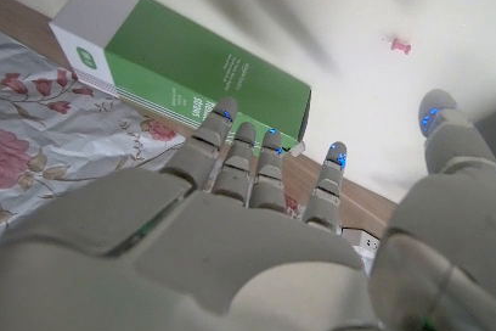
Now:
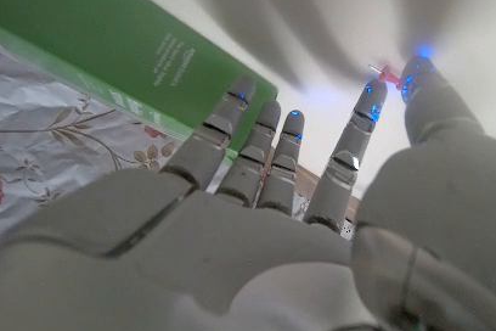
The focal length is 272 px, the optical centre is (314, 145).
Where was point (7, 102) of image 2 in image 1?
[81, 155]
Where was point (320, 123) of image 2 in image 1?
[346, 113]
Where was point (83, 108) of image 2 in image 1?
[137, 155]
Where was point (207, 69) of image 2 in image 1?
[259, 77]
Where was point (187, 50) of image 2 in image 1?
[244, 64]
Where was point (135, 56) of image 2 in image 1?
[210, 71]
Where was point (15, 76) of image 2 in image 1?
[87, 132]
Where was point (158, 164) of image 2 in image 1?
hidden
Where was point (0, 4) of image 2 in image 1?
[126, 45]
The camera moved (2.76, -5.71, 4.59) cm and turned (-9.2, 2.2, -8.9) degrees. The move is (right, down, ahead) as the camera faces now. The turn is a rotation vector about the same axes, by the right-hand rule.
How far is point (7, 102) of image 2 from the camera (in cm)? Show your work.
Same point in image 1: (81, 155)
Lens distortion: small
Without the rotation = (81, 155) rotated by (9.2, -2.2, 8.9) degrees = (63, 72)
Disparity in x = 63 - 7 = 56 px
Pixels from centre = 63 - 314 = -251 px
Depth = (focal length * move right - pixels from centre * move ahead) / disparity = (272 * 2.76 - (-251) * 4.59) / 56 = (750.72 - (-1152.09)) / 56 = 1902.81 / 56 = 34.0 cm
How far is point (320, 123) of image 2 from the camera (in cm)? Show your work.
Same point in image 1: (346, 113)
Lens distortion: small
Without the rotation = (346, 113) rotated by (9.2, -2.2, 8.9) degrees = (344, 73)
Disparity in y = 73 - 123 = -50 px
Pixels from centre = 73 - 145 = -72 px
Depth = (focal length * move down - pixels from centre * move ahead) / disparity = (272 * (-5.71) - (-72) * 4.59) / (-50) = (-1553.12 - (-330.48)) / (-50) = -1222.64 / (-50) = 24.5 cm
